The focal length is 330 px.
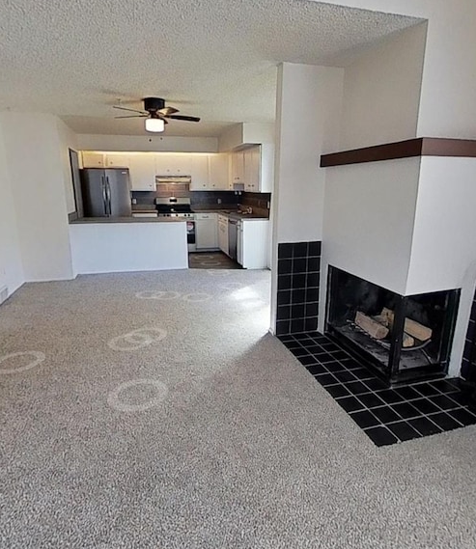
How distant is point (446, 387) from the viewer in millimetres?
2492

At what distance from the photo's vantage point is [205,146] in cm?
667

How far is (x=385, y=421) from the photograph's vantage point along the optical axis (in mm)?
2146

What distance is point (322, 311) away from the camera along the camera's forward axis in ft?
10.7

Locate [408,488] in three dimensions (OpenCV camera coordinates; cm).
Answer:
(82, 101, 169)

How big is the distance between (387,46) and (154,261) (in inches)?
171

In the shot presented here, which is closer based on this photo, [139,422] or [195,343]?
[139,422]

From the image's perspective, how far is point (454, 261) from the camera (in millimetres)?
2283

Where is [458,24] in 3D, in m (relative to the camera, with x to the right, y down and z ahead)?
(1.36, -1.55, 1.92)

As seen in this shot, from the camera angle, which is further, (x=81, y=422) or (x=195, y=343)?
(x=195, y=343)

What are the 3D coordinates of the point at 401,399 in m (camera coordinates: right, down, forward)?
(1.11, 0.84, 2.35)

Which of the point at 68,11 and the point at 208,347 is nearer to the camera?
the point at 68,11

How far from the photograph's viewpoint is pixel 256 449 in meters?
1.93

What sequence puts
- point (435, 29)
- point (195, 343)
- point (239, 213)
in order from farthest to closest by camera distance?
point (239, 213)
point (195, 343)
point (435, 29)

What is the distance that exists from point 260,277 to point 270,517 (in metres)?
3.73

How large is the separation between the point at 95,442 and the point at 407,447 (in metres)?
1.75

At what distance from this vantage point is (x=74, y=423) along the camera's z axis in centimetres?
211

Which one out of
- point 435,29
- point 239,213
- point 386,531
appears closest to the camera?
point 386,531

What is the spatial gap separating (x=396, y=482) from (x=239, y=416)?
892mm

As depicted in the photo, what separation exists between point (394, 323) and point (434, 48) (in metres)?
1.80

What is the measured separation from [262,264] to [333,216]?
279 cm

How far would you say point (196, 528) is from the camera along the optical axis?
1514mm

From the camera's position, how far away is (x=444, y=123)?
6.81 feet
